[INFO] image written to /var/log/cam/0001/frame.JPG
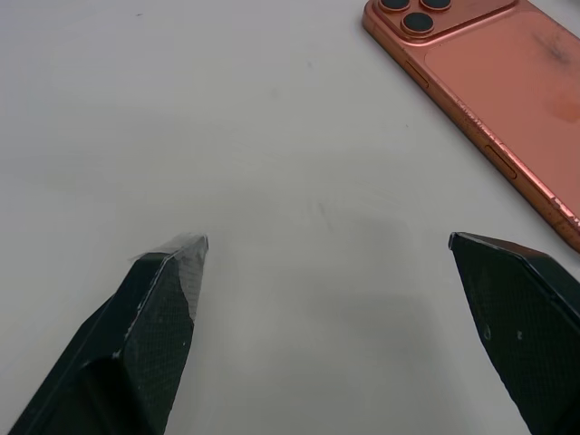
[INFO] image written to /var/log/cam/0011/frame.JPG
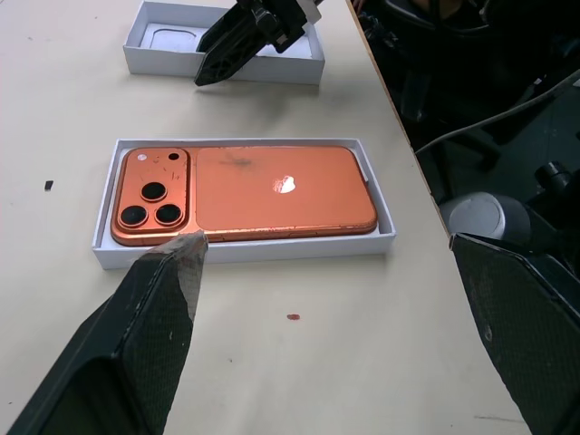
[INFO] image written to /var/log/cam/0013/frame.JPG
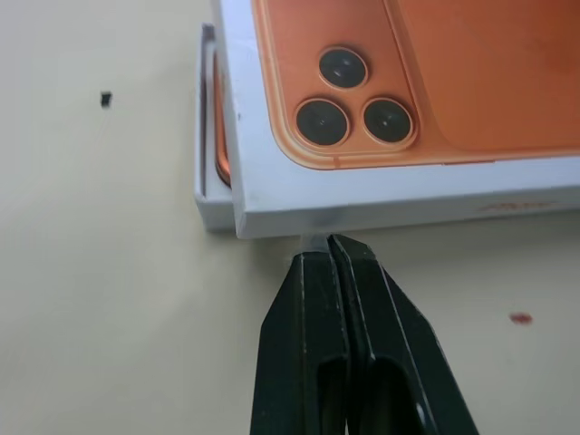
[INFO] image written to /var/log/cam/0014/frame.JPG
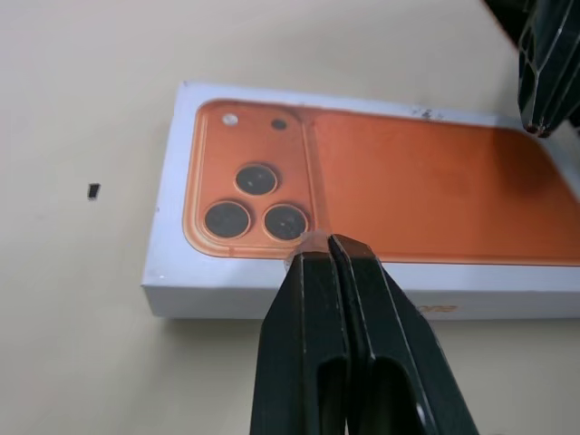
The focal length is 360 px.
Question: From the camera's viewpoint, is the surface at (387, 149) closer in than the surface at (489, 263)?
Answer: No.

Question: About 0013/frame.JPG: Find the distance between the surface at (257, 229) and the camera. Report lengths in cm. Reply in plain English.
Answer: Its depth is about 9.0 centimetres.

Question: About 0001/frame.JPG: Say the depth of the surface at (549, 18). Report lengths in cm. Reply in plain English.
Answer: It's about 15.6 centimetres away.

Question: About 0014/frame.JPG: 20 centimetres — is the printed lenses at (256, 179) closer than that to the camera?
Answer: Yes.

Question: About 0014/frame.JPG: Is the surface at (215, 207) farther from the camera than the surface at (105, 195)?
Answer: No.

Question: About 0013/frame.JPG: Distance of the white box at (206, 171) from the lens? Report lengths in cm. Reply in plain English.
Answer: Estimated at 12.5 centimetres.

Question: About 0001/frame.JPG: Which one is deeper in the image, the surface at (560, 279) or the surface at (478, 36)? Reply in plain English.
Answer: The surface at (478, 36), it's more distant.

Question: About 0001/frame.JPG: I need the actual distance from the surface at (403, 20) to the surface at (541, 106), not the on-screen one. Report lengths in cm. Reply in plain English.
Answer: My estimate is 6.6 centimetres.

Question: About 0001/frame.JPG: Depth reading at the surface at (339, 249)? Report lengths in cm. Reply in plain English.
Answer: Approximately 12.0 centimetres.

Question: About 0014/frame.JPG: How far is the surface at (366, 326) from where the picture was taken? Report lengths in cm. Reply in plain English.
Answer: That's 6.1 centimetres.

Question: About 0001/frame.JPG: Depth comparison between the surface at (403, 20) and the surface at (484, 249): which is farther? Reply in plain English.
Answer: That would be the surface at (403, 20).

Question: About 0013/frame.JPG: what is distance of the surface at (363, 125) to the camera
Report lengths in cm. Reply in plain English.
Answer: 9.8 centimetres or so.

